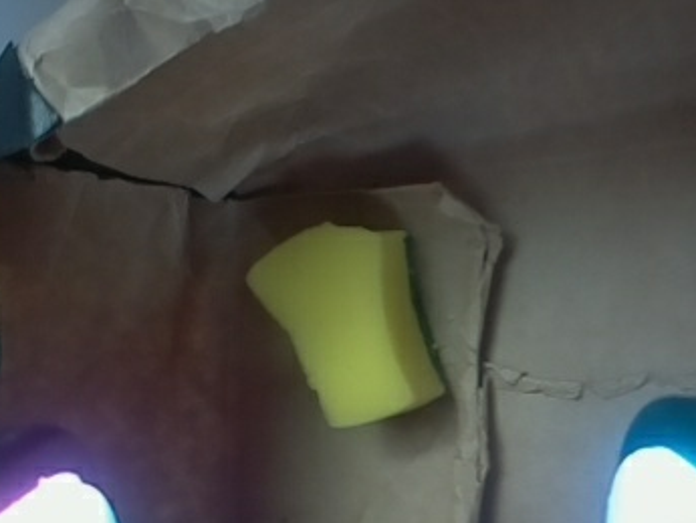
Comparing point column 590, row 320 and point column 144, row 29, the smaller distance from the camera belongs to point column 144, row 29.
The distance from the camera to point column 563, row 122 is 20.5cm.
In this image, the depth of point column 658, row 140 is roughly 19.5cm.
